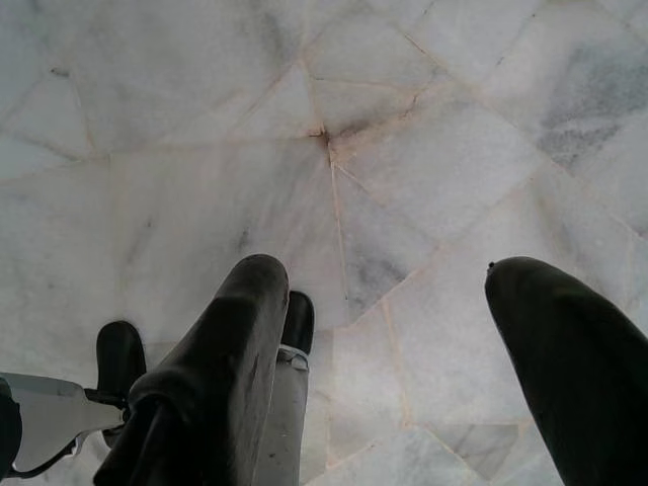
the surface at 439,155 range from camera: 666 mm
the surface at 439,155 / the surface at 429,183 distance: 50 mm
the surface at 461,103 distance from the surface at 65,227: 688 mm
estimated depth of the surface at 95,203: 678 mm
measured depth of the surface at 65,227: 678 mm
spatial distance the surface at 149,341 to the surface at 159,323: 34 mm
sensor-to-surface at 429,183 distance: 664 mm
